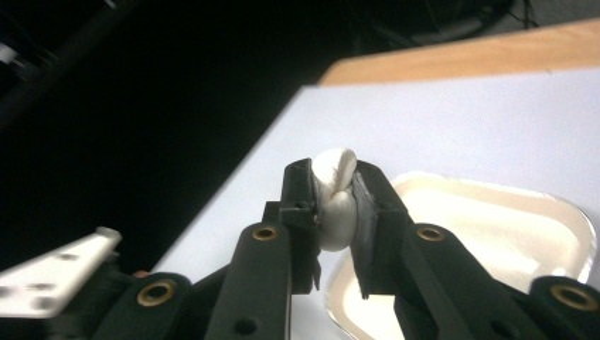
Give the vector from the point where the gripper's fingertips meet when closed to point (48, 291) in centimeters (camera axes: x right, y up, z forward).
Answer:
(-15.2, -6.3, 6.2)

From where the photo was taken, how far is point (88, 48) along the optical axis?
2.958 ft

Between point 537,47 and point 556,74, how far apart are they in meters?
0.08

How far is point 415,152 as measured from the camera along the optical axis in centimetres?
33.1

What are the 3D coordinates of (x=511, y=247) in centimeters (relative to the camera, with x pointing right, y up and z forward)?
(14.9, -5.5, 21.5)

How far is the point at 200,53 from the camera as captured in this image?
3.420 feet

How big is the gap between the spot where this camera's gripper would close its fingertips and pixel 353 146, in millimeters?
300

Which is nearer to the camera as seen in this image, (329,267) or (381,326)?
(381,326)

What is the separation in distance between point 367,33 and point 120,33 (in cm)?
101.6

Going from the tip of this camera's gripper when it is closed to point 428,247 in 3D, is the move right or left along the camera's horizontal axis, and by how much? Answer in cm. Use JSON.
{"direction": "right", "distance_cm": 1.9}

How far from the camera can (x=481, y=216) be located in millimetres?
241

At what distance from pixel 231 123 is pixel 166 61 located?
0.969 feet

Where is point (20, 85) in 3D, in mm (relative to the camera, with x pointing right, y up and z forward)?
(-783, 235, 858)

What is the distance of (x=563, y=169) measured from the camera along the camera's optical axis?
22.8 centimetres

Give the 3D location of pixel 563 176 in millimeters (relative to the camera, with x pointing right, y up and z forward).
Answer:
(195, -5, 225)

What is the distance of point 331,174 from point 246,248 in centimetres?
4.0

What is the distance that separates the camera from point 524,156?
253mm

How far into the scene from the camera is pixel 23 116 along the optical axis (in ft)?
2.82

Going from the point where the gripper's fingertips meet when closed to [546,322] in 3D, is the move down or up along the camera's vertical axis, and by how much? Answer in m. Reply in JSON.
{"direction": "down", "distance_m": 0.020}

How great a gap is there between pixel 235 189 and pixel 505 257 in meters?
0.41

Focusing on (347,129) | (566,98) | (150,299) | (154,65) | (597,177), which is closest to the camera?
(150,299)

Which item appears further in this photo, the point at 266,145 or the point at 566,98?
the point at 266,145

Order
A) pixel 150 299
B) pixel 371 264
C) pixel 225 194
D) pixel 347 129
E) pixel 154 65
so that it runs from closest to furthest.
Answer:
pixel 150 299
pixel 371 264
pixel 347 129
pixel 225 194
pixel 154 65

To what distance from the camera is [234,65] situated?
43.59 inches

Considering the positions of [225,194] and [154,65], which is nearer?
[225,194]

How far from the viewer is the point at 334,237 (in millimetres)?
94

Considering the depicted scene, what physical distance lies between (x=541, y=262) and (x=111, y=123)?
109.0cm
